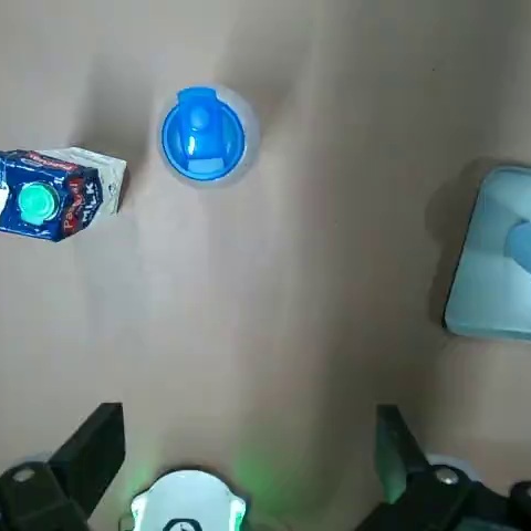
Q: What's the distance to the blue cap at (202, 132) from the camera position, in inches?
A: It's about 12.3 inches away.
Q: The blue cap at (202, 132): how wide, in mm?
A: Around 60 millimeters across.
